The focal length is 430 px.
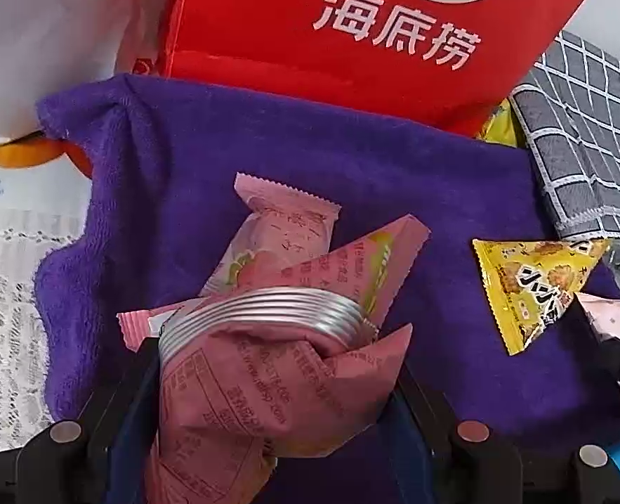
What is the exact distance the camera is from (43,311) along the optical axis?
0.128 meters

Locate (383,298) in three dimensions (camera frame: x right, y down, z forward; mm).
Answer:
(18, 12, 107)

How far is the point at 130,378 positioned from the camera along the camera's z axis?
90 mm

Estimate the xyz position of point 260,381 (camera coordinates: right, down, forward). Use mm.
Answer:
(-10, 28, 90)

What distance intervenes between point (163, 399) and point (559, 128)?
1.045ft

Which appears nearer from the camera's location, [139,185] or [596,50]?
[139,185]

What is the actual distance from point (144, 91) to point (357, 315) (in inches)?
5.85

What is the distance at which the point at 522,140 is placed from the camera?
289 millimetres

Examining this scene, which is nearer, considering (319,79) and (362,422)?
(362,422)

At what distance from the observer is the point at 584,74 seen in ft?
1.165

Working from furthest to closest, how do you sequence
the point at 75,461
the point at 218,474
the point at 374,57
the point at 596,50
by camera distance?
the point at 596,50 → the point at 374,57 → the point at 218,474 → the point at 75,461

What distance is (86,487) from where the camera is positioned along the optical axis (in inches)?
2.40

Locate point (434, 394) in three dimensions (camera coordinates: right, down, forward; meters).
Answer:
(0.029, 0.033, 0.093)

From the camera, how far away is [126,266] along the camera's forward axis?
15.1cm

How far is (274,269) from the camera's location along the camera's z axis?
176mm

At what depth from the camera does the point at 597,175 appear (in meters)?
0.292

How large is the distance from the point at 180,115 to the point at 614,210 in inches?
12.66

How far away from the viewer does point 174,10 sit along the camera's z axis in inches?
6.59

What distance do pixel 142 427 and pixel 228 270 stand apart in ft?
0.291

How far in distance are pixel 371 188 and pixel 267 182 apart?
0.072 meters

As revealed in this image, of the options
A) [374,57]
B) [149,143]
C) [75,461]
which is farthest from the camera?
[374,57]

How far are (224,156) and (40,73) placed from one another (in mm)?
100
